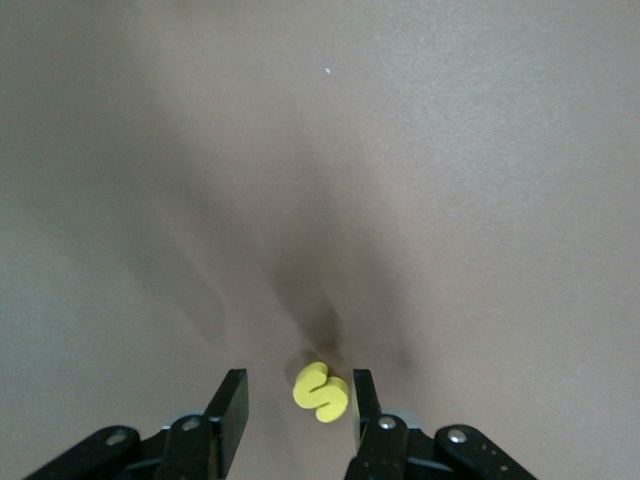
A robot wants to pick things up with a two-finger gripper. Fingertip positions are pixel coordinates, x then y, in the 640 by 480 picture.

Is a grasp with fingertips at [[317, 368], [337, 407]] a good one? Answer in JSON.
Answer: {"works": false, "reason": "too_narrow"}

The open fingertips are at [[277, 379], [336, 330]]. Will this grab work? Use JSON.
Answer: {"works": false, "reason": "slips"}

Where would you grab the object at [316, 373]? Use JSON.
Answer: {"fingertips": [[290, 418], [354, 362]]}

